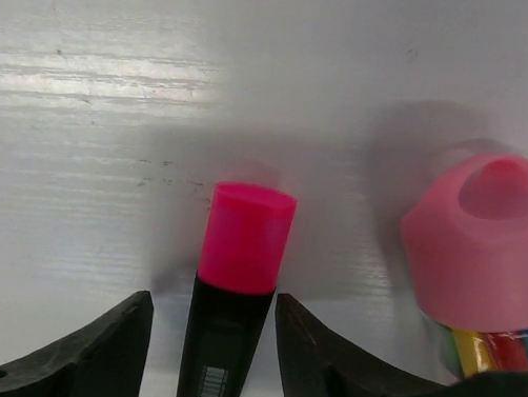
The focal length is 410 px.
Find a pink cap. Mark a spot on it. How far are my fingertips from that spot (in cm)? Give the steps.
Where the fingertips would meet: at (211, 302), depth ≈ 14.9 cm
Pink cap: at (250, 216), depth ≈ 12.5 cm
Ahead = object depth - fingertip depth = 12.5 - 14.9 = -2.4 cm
Right of the fingertips ≈ 1.3 cm
Down from the fingertips ≈ -2.9 cm
Straight-line distance = √(ahead² + right² + down²) = √((-2.4)² + 1.3² + (-2.9)²) = 4.0 cm
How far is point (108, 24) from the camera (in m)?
0.118
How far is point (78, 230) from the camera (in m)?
0.145
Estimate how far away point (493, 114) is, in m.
0.124
